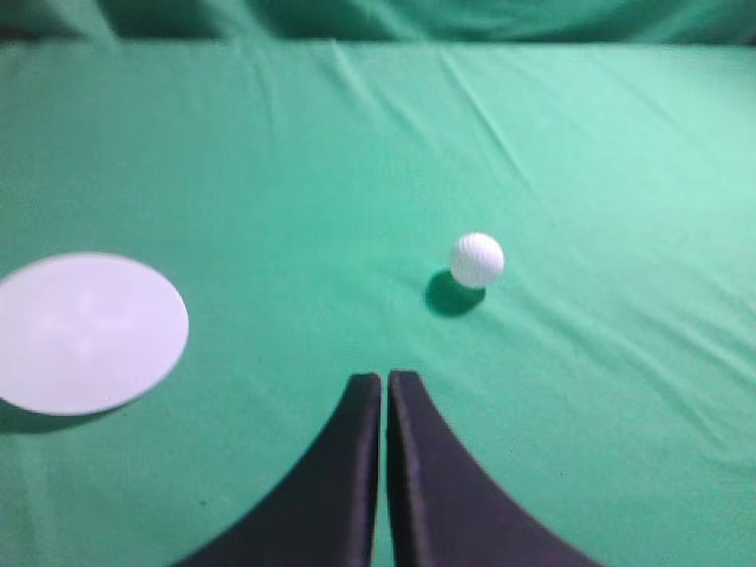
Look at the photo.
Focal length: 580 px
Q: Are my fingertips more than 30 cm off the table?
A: no
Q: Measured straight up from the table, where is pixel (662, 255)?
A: 0.0 cm
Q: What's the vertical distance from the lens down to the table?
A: 30.7 cm
